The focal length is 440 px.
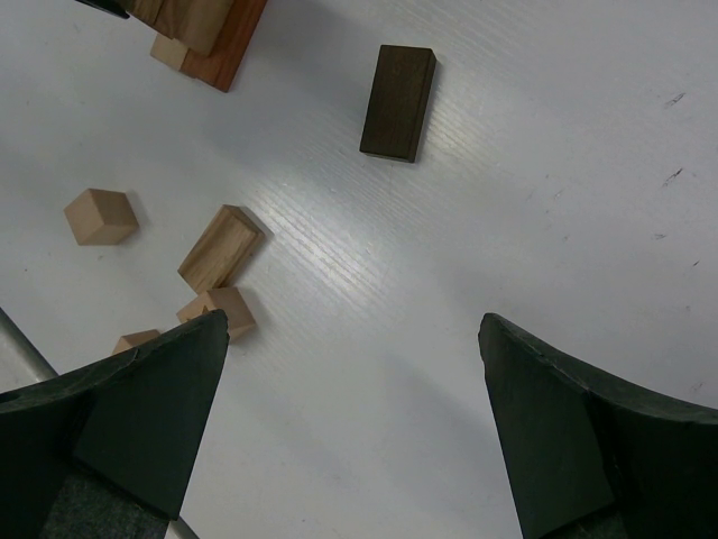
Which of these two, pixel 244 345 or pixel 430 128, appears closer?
pixel 430 128

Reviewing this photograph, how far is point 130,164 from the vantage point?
0.33 meters

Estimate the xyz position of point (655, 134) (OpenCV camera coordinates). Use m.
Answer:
(0.140, -0.065, 0.212)

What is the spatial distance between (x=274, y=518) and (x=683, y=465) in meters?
0.30

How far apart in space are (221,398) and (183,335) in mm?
208

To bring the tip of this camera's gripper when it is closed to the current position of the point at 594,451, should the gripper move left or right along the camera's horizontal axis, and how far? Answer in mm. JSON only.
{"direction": "right", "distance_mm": 43}

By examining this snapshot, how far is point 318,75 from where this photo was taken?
0.27 meters

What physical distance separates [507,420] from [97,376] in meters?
0.10

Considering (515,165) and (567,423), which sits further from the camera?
(515,165)

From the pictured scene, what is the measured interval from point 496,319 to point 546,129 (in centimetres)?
13.9

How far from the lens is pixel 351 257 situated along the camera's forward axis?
26.9 cm

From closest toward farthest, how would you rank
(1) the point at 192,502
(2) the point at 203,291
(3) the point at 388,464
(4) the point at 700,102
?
(4) the point at 700,102 < (3) the point at 388,464 < (2) the point at 203,291 < (1) the point at 192,502

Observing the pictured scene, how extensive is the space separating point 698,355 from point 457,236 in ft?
0.43

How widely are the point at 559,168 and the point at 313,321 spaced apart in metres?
0.17

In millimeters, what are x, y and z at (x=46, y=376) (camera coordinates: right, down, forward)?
(-269, 92, 365)

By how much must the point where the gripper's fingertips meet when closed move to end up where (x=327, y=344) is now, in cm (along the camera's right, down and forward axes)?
(-2.0, 3.0, 12.8)

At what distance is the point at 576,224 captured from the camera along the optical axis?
22.6cm

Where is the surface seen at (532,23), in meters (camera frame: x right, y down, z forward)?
(0.086, -0.128, 0.229)

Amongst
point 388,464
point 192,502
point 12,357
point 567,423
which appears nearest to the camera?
point 567,423

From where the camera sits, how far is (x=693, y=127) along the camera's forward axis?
0.679 feet

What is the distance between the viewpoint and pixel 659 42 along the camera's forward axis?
210mm

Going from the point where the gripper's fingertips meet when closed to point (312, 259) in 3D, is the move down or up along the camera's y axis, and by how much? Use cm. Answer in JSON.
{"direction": "up", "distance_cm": 2.3}

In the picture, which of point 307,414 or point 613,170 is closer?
point 613,170

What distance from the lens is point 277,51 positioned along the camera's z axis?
0.28 meters

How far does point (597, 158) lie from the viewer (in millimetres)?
221

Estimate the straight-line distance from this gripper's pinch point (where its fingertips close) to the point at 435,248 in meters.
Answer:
0.12

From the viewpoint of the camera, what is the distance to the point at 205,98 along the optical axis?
11.81 inches
